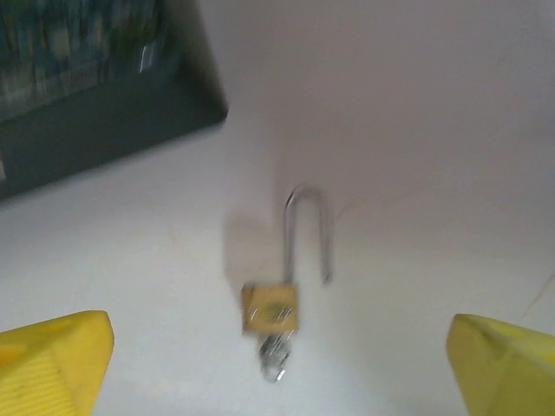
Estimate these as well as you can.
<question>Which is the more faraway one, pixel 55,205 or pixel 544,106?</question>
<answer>Pixel 55,205</answer>
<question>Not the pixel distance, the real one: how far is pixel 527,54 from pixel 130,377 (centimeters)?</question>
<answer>29.2 cm</answer>
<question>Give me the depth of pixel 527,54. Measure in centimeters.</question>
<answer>18.6 cm</answer>
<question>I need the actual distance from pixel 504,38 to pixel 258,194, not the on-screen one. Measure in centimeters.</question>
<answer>16.4 cm</answer>
